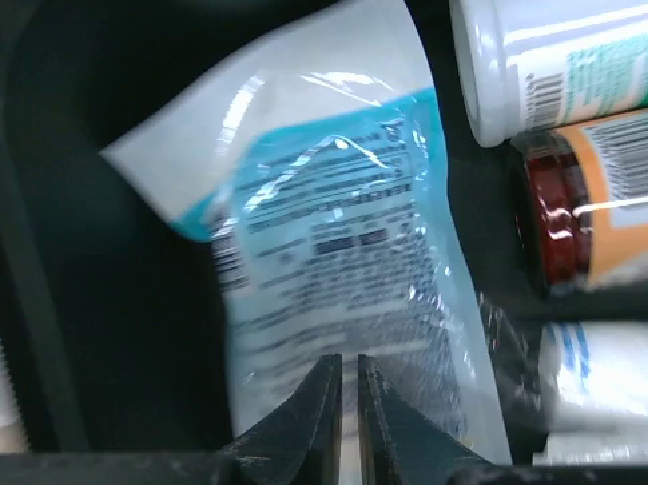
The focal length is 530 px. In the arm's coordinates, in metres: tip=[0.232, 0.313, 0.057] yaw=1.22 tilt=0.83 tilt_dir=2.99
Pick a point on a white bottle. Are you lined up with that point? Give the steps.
White bottle: pixel (563, 50)
Spot straight below the gripper: (347, 368)
Error right in the image: about 0.053 m
Error up in the image: about 0.077 m
Image right, in the arm's axes = (cos(yaw), sin(yaw)) = (cos(1.22), sin(1.22)) = (0.344, 0.939)
Image up, in the arm's axes = (-sin(yaw), cos(yaw)) = (-0.939, 0.344)
Move = error right * image right + error up * image up = 0.053 * (0.344, 0.939) + 0.077 * (-0.939, 0.344) = (-0.054, 0.076) m
New position = tip + move = (0.232, 0.313) + (-0.054, 0.076) = (0.178, 0.389) m
Distance to move = sqrt((-0.054)^2 + 0.076^2) = 0.093 m
Lined up (within 0.02 m)? 0.093 >= 0.02, so no
